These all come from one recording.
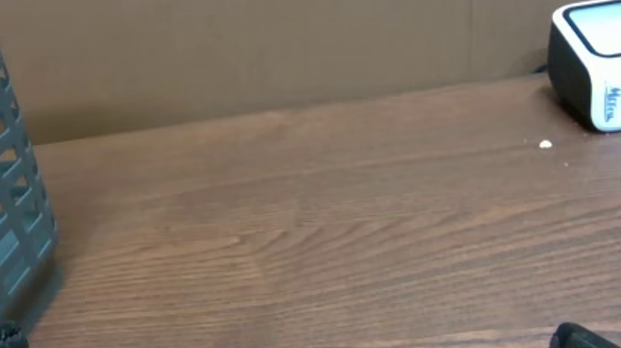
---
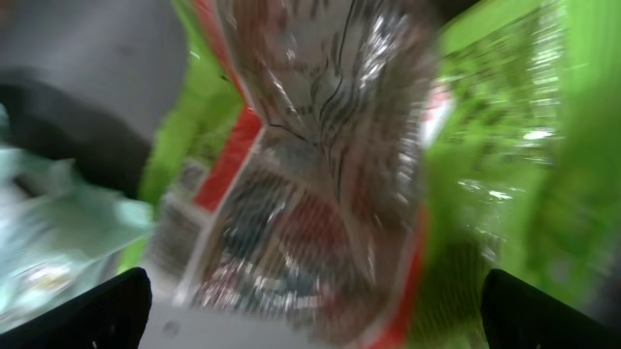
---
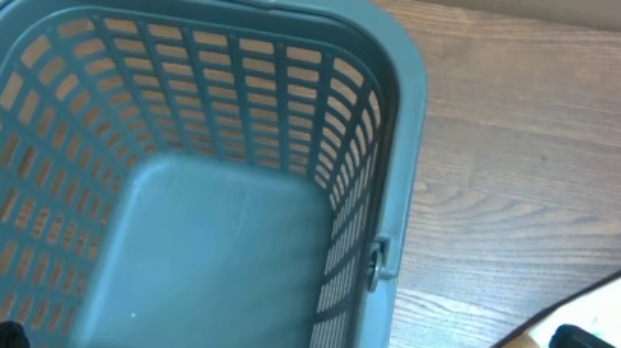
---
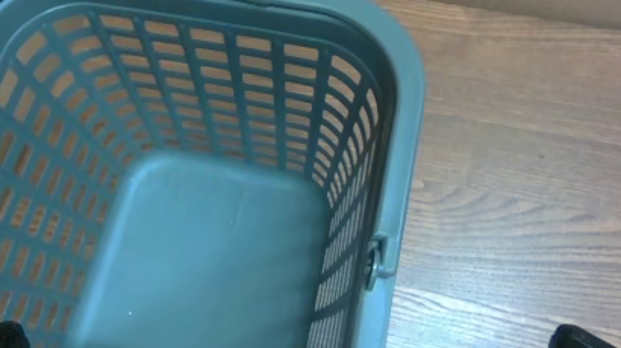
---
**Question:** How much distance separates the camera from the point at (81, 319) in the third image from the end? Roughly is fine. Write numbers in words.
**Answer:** sixty-five millimetres

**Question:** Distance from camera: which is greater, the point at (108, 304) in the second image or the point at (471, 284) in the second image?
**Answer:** the point at (471, 284) in the second image

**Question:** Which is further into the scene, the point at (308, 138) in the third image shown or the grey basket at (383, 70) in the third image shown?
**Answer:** the point at (308, 138) in the third image shown

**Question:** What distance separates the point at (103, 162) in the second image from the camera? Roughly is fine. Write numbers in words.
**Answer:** one hundred twenty-seven millimetres

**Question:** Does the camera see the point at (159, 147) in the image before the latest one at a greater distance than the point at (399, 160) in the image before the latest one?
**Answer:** yes

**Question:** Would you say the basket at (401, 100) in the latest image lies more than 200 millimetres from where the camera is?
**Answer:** yes

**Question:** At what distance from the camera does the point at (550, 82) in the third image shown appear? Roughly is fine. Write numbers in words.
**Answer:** six hundred sixteen millimetres

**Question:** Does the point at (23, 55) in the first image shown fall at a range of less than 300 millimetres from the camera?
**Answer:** no

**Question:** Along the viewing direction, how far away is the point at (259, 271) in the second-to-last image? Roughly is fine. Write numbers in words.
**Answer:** five hundred seven millimetres

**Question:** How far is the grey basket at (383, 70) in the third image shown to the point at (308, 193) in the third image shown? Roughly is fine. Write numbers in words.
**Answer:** two hundred sixty-three millimetres

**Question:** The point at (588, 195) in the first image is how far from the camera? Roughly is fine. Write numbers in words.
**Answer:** three hundred ninety-four millimetres

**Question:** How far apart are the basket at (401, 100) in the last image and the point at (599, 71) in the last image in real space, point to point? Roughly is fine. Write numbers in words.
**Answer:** four hundred seventy-five millimetres

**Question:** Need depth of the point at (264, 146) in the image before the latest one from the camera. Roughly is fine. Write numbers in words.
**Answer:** four hundred eighty-seven millimetres

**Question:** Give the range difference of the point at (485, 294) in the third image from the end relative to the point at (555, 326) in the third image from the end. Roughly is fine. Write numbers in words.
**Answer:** twenty-three millimetres

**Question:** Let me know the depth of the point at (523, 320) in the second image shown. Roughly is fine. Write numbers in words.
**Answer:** seventy-one millimetres

